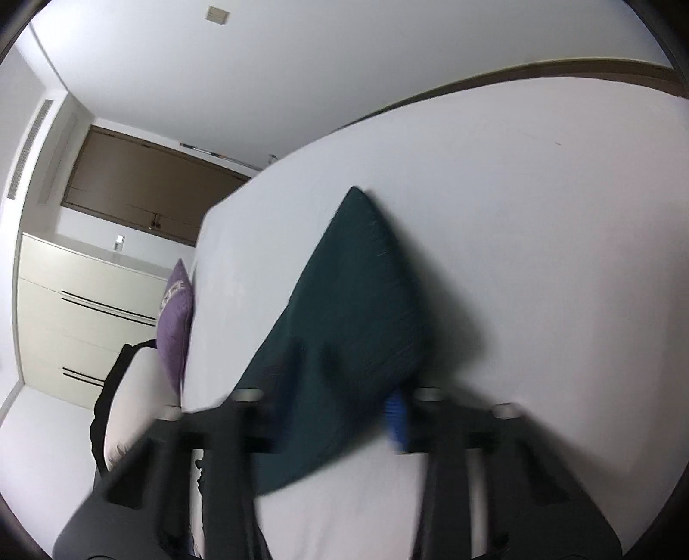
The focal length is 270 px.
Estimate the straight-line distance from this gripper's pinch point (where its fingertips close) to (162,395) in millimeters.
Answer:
1218

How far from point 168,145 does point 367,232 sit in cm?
340.1

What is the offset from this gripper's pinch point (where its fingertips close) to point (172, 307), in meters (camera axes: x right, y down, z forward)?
(-0.648, 0.058, 0.750)

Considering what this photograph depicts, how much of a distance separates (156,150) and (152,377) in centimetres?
270.0

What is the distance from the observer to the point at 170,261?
106.30 inches

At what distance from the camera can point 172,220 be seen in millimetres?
2648

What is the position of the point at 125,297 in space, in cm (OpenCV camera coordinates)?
(-207.9, 14.3, 196.8)

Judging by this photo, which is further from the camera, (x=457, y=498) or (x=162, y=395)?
(x=162, y=395)

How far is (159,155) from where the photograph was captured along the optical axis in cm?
234.9

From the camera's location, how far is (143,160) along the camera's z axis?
7.369 feet

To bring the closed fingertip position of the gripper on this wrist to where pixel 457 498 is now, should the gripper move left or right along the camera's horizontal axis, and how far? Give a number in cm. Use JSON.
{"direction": "right", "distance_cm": 2.7}

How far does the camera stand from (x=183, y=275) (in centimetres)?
103.9

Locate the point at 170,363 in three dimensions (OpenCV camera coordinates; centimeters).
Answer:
(-64.2, 30.5, 83.1)

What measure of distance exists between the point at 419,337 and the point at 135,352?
167.6cm

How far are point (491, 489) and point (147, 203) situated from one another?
343.9cm

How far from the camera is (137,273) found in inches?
79.27

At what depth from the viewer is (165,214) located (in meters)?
2.59

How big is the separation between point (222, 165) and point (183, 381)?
2.79 m

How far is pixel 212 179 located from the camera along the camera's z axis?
280.2cm

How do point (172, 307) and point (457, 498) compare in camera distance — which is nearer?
point (457, 498)

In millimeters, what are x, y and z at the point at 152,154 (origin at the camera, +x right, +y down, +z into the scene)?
(-2204, -1506, 2292)

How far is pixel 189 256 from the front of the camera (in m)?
2.84

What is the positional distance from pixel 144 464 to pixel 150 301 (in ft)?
9.14
